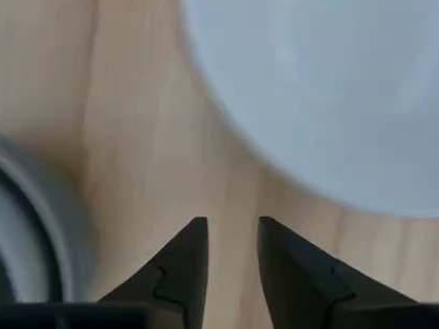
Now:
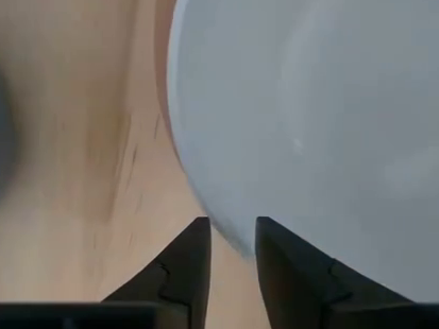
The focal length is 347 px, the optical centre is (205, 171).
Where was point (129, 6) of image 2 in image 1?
[83, 55]
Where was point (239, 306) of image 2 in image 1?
out of view
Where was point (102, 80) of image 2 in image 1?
[60, 119]
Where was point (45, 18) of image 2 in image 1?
[8, 68]
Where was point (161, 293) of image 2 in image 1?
on the gripper
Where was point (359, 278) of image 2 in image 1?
on the gripper
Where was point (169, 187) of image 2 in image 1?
[125, 215]
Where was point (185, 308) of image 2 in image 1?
on the gripper
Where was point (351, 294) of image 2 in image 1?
on the gripper
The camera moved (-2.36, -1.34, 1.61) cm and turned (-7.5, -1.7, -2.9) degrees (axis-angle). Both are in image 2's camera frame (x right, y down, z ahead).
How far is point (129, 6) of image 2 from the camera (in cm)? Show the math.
Same point in image 1: (83, 55)
Lens distortion: small
With the camera's turn undone = (83, 55) rotated by (7.5, 1.7, 2.9) degrees = (95, -3)
Parallax in x = 95 - 129 = -34 px
Pixels from centre = 95 - 205 = -110 px
Depth = (focal length · move right - pixels from centre · move ahead) / parallax = (347 · (-2.36) - (-110) · 1.61) / (-34) = (-818.92 - (-177.1)) / (-34) = -641.82 / (-34) = 18.9 cm
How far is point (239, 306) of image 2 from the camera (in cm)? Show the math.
Same point in image 1: out of view, so can't triangulate
Estimated depth ≈ 21.9 cm
